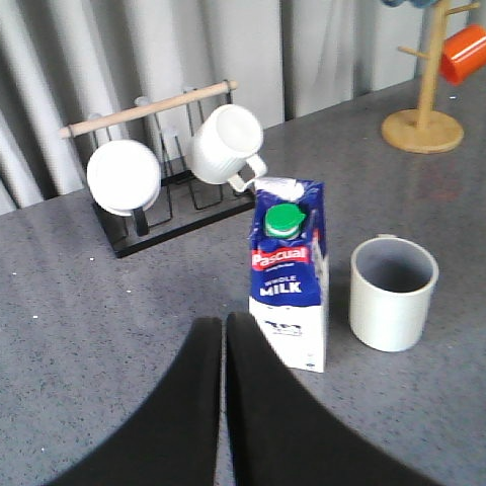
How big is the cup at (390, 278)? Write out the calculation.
Real size ≈ 12.0 cm
Endpoints: (371, 346), (402, 239)
Apparent size = √((402 − 371)² + (346 − 239)²) = 111 px
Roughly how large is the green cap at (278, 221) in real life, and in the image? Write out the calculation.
Real size ≈ 3.3 cm
Endpoints: (264, 221), (302, 221)
Apparent size = 302 − 264 = 38 px
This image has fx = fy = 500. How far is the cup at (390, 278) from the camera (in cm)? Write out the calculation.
Depth = focal length × real size / apparent size = 500 × 12.0 / 111 = 54.1 cm
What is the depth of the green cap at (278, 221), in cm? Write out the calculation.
Depth = focal length × real size / apparent size = 500 × 3.3 / 38 = 43.4 cm
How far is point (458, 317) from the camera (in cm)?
56.7
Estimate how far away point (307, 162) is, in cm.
83.3
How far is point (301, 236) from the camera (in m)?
0.433
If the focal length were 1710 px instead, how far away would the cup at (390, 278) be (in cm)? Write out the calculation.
Depth = focal length × real size / apparent size = 1710 × 12.0 / 111 = 184.9 cm
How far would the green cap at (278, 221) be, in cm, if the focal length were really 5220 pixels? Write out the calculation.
Depth = focal length × real size / apparent size = 5220 × 3.3 / 38 = 453.3 cm
